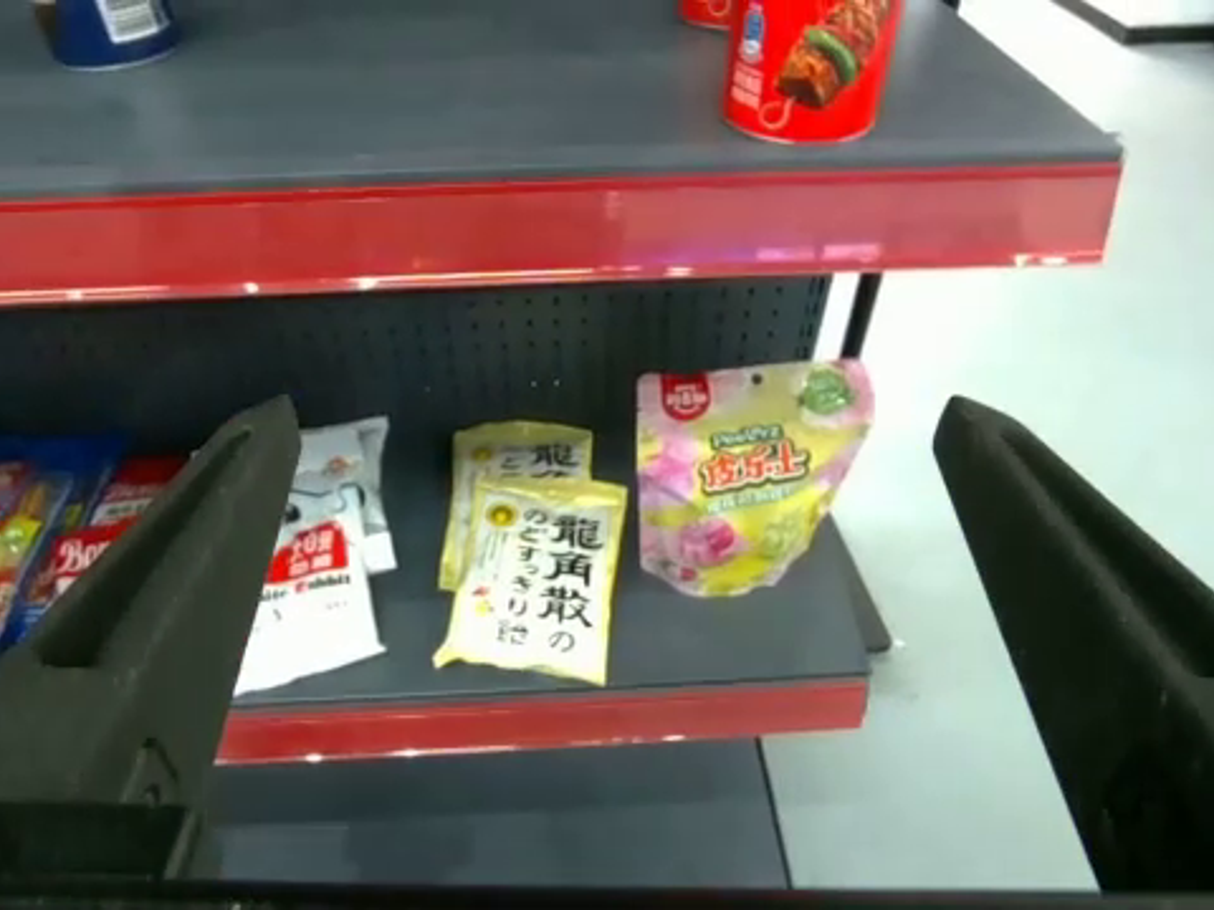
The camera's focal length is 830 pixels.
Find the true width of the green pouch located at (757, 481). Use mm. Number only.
165
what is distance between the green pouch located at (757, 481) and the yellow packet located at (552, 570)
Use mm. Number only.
178
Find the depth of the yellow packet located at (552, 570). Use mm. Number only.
677
